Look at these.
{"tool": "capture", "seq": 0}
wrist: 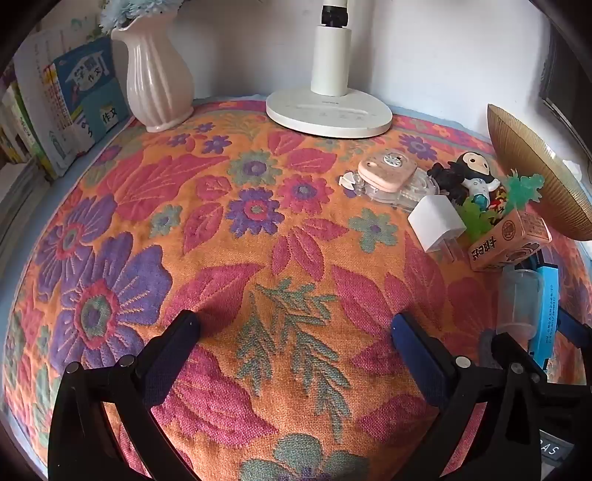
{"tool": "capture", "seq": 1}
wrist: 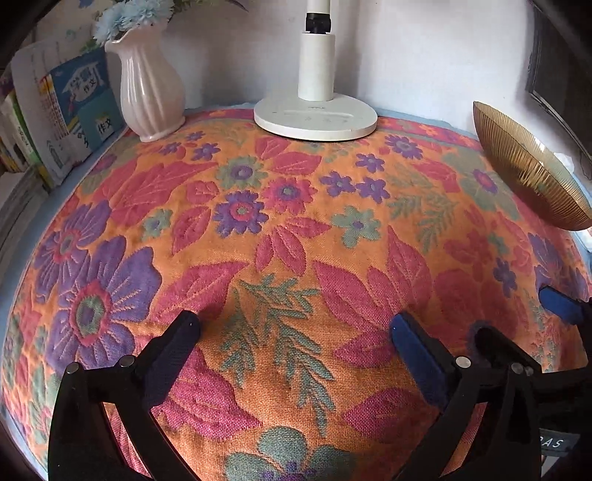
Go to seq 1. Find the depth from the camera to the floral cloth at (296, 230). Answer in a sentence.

I'd estimate 5.7 inches.

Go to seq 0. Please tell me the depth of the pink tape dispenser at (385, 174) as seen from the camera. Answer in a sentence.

It's about 5.5 inches away.

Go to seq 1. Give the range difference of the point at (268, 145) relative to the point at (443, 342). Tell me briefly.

By about 4.4 inches.

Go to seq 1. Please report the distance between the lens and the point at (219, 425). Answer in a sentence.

It's about 3.0 inches away.

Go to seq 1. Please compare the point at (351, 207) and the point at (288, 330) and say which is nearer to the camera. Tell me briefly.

the point at (288, 330)

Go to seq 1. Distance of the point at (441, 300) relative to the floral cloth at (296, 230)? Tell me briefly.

Just about 4.0 inches.

